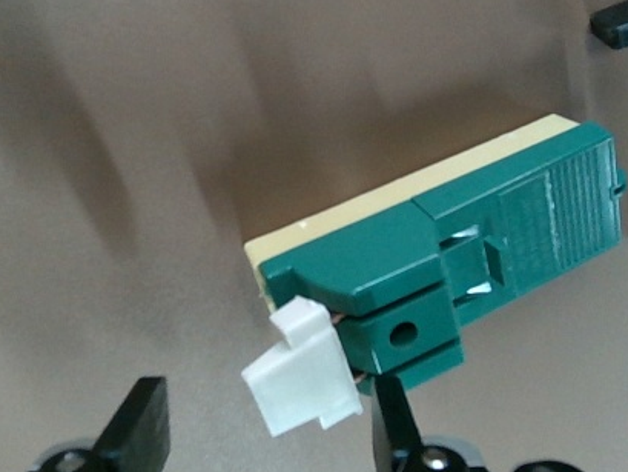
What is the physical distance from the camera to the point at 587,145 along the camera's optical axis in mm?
184

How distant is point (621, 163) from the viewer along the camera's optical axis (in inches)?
8.86

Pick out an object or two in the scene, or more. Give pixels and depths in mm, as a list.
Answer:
- white block [304, 369]: 156 mm

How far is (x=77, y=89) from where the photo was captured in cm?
15.6

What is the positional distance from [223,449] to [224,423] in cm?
1.2

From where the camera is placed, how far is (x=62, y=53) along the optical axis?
15.1 cm

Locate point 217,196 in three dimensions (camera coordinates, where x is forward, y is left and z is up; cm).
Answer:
(18.0, 2.9, 1.2)

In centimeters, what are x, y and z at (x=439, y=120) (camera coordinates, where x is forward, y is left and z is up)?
(19.3, -4.1, 3.8)

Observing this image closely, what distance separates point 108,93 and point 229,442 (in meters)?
0.132

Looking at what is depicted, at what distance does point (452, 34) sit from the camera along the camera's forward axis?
0.598 ft

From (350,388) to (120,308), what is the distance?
7.6 cm

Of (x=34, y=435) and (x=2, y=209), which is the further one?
(x=34, y=435)

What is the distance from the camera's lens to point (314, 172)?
0.187 metres

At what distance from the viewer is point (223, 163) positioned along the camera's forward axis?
0.579 ft

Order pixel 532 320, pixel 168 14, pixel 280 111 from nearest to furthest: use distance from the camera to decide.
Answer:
pixel 168 14, pixel 280 111, pixel 532 320

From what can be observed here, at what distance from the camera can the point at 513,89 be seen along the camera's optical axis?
0.197m

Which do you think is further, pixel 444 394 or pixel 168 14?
pixel 444 394

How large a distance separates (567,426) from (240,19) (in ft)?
0.762
